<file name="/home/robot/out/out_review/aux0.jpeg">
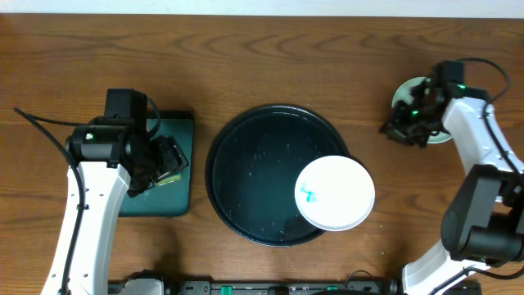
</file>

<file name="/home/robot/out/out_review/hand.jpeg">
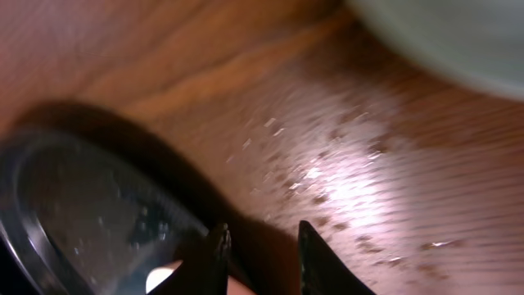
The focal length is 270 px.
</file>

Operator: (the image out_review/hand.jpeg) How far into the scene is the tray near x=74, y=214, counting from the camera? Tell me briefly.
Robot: 28.0 cm from the camera.
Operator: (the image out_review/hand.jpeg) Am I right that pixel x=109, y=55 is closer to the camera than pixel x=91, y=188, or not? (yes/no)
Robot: yes
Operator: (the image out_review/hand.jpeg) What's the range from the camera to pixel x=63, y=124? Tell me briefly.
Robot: Looks like 22.9 cm.
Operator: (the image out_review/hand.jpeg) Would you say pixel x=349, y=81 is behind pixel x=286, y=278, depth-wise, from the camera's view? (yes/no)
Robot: no
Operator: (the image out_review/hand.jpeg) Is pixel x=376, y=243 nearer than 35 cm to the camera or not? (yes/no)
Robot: yes
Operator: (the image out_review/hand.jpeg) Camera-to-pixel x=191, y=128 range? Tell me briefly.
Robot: About 17.8 cm from the camera.
